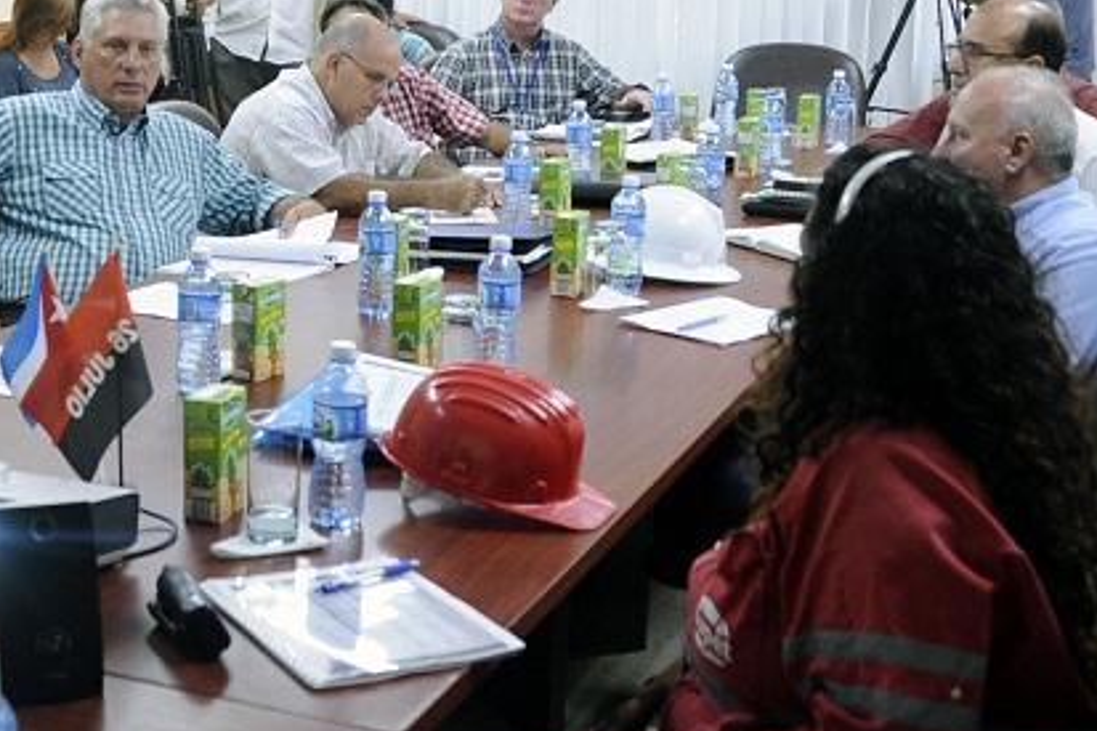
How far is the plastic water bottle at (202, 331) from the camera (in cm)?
246.1
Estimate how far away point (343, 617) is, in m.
1.647
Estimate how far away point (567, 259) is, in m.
3.086
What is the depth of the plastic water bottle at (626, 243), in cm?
316.2
